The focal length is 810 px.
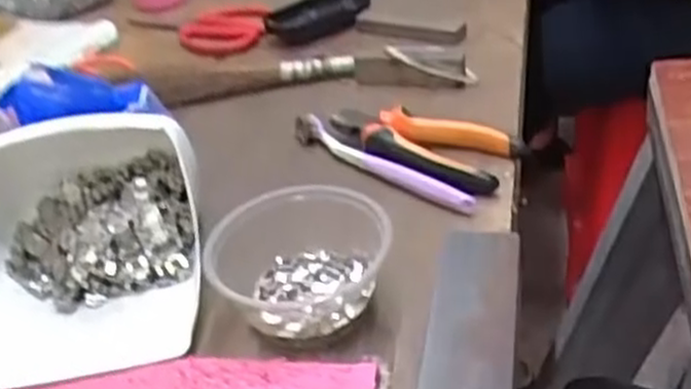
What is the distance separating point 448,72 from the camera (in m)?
0.691

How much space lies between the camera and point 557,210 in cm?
165.4

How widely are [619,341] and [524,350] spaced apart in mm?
391

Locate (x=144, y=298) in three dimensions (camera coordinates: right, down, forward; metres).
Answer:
(-0.126, 0.065, 0.512)

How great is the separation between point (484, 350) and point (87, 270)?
253mm

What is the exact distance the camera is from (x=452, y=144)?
61.8 cm

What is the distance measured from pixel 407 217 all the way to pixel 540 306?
95.9cm

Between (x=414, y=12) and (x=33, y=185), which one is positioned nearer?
(x=33, y=185)

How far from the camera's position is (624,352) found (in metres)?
0.947

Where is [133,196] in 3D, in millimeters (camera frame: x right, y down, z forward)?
(-141, 1, 542)

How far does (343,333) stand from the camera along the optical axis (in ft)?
1.516

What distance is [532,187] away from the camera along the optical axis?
1.653 metres

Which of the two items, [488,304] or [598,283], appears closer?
[488,304]

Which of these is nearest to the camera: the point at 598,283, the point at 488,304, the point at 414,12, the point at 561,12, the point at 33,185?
the point at 488,304

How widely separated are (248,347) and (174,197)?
0.119 m

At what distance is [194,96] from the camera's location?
736 mm

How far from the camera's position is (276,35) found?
2.696 ft

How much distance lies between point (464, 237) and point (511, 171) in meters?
0.089

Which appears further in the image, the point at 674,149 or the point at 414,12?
the point at 414,12

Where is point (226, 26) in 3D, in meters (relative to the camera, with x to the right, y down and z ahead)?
(-0.121, -0.172, 0.833)

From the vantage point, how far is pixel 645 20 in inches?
46.08

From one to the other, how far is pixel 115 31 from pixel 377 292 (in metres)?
0.513

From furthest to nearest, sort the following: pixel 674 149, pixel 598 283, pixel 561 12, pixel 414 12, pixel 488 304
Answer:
pixel 561 12, pixel 598 283, pixel 414 12, pixel 674 149, pixel 488 304
